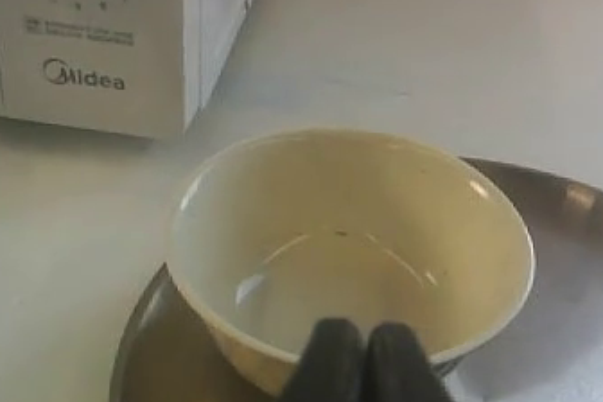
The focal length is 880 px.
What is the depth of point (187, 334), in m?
0.31
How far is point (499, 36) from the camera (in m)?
0.56
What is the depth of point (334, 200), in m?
0.35
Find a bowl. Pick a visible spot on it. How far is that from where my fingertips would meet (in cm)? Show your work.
Where the fingertips would meet: at (361, 387), depth: about 12.0 cm
Bowl: at (302, 227), depth: about 35.6 cm
Forward = object depth - fingertip depth = 35.6 - 12.0 = 23.6 cm
Right of the fingertips: about -2.5 cm
Down from the fingertips: about -0.2 cm
Straight-line distance = sqrt(forward^2 + right^2 + down^2) = sqrt(23.6^2 + (-2.5)^2 + (-0.2)^2) = 23.7 cm
